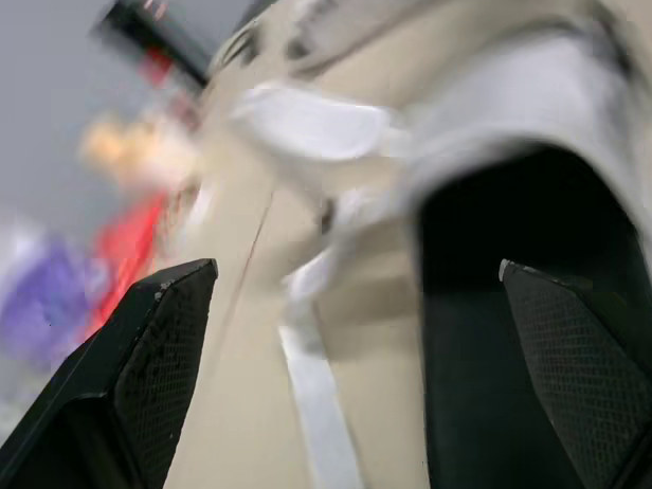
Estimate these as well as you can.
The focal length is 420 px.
What distance separates point (568, 439) from the camera?
a: 1.5 inches
b: 3.0 inches
-> b
what depth is point (540, 281) at
a: 0.7 inches
b: 1.5 inches
c: 7.4 inches
d: 3.4 inches
-> d
Ranking point (29, 324) and point (592, 327) by distance from the camera, which comes out farther?
a: point (29, 324)
b: point (592, 327)
-> a
What is the distance between the camera and point (584, 351)?
a: 1.4 inches
b: 2.7 inches
-> b
At what distance from the camera does point (378, 36) appear?
a: 29.2 inches
b: 15.2 inches
c: 56.1 inches
-> b
